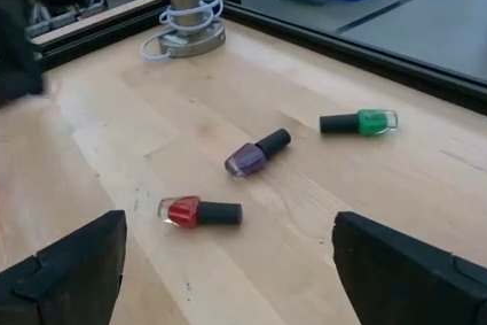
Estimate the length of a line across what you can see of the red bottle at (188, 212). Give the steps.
Physical span ≈ 6.5 cm
Endpoints: (158, 212), (241, 212)
Span in the image = 241 − 158 = 83 px
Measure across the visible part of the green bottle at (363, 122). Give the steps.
Physical span ≈ 6.2 cm
Endpoints: (320, 122), (397, 122)
Span in the image = 397 − 320 = 77 px
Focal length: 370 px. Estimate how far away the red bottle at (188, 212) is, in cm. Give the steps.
Depth = focal length × physical span / span in the image = 370 × 6.5 / 83 = 29.0 cm
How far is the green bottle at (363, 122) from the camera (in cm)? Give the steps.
Depth = focal length × physical span / span in the image = 370 × 6.2 / 77 = 29.8 cm
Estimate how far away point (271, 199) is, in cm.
28.6
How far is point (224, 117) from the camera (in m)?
0.383
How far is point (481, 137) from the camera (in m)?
0.291
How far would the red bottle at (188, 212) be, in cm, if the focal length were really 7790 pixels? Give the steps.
Depth = focal length × physical span / span in the image = 7790 × 6.5 / 83 = 610.1 cm
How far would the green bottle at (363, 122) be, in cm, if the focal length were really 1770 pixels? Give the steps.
Depth = focal length × physical span / span in the image = 1770 × 6.2 / 77 = 142.5 cm
